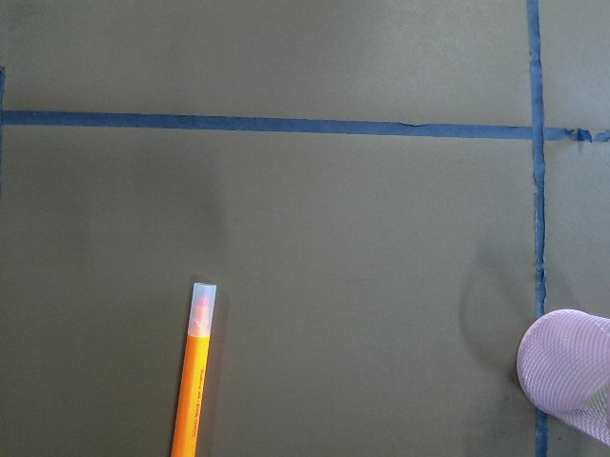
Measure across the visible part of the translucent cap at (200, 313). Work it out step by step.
Physical size ≈ 3.7 cm
Endpoints: (198, 336), (205, 284)
Apparent size = √((205 − 198)² + (336 − 284)²) = 52 px
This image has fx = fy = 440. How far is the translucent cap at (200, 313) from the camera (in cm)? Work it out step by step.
Depth = focal length × physical size ÷ apparent size = 440 × 3.7 ÷ 52 = 31.3 cm
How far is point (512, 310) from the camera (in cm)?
33.9
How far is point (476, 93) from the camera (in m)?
0.345
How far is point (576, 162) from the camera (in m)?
0.350
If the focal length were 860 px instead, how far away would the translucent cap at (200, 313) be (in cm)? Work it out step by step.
Depth = focal length × physical size ÷ apparent size = 860 × 3.7 ÷ 52 = 61.2 cm
